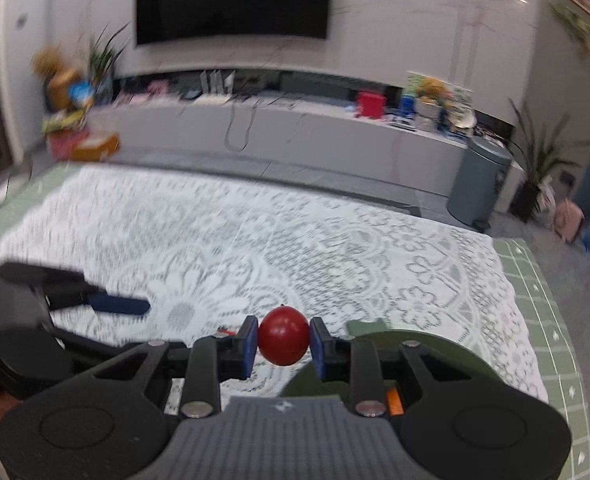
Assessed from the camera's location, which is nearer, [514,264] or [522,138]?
[514,264]

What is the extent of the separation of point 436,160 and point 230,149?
3.658 feet

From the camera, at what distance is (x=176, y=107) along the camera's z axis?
1.483 meters

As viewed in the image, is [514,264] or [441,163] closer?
[514,264]

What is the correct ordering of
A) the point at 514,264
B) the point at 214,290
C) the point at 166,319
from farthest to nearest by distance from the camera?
the point at 514,264 > the point at 214,290 > the point at 166,319

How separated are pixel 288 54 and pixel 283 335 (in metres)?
1.705

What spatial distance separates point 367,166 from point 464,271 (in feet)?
3.918

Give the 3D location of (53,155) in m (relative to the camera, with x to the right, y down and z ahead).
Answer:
(-1.838, -0.675, 1.636)

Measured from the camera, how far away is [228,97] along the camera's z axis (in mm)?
1536

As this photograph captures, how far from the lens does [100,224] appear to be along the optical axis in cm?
41.1

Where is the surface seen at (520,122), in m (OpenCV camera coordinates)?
(1.352, -0.718, 1.281)

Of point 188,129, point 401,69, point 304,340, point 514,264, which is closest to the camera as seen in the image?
point 304,340

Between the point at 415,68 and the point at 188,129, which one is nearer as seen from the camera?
the point at 415,68

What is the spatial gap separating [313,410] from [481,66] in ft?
6.162

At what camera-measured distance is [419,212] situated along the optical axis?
1.344 metres

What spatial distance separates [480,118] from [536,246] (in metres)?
0.808

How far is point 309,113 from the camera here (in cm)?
139.8

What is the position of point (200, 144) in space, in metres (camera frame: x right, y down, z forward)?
(-0.543, -0.561, 1.599)

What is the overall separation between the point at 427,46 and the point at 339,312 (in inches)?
63.67

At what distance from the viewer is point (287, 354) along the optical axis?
137 millimetres

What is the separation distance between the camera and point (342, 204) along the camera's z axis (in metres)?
0.503

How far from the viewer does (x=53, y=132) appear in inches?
58.48

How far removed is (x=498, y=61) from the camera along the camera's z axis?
115.5 centimetres
